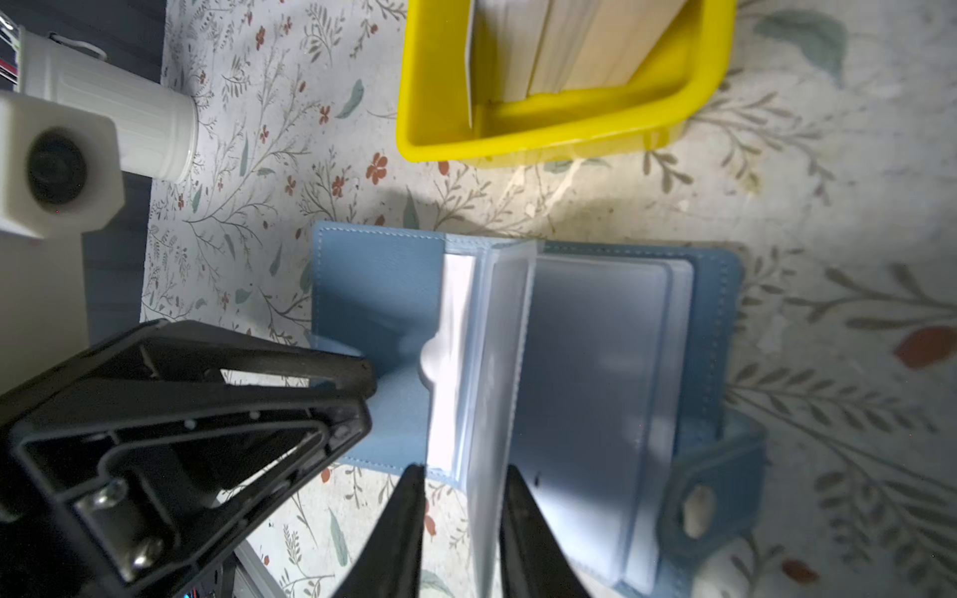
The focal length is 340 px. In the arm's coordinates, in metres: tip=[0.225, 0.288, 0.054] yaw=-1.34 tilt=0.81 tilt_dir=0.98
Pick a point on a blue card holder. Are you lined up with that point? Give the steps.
Blue card holder: pixel (377, 268)
Going straight down, the gripper lands at: (520, 450)
Offset right in the image ≈ -0.048 m
Offset up in the image ≈ 0.064 m
Image right, in the arm's axes = (cos(yaw), sin(yaw)) = (cos(-1.34), sin(-1.34)) = (0.229, -0.973)
Image up, in the arm's axes = (-sin(yaw), cos(yaw)) = (0.973, 0.229)
Move = offset right · image right + offset up · image up = -0.048 · (0.229, -0.973) + 0.064 · (0.973, 0.229) = (0.051, 0.061) m
Goal = tip + move = (0.225, 0.288) + (0.051, 0.061) = (0.276, 0.349) m
Distance to move = √(0.051² + 0.061²) = 0.080 m
Lined up (within 0.02 m)? 0.080 ≥ 0.02, so no
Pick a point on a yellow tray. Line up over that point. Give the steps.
Yellow tray: pixel (646, 121)
Going straight down, the gripper lands at: (520, 450)
Offset right in the image ≈ 0.049 m
Offset up in the image ≈ 0.085 m
Image right, in the arm's axes = (cos(yaw), sin(yaw)) = (cos(-1.34), sin(-1.34)) = (0.229, -0.973)
Image up, in the arm's axes = (-sin(yaw), cos(yaw)) = (0.973, 0.229)
Move = offset right · image right + offset up · image up = 0.049 · (0.229, -0.973) + 0.085 · (0.973, 0.229) = (0.094, -0.028) m
Goal = tip + move = (0.225, 0.288) + (0.094, -0.028) = (0.319, 0.260) m
Distance to move = √(0.094² + (-0.028)²) = 0.098 m
Lined up before the move (within 0.02 m)? 0.098 ≥ 0.02, so no
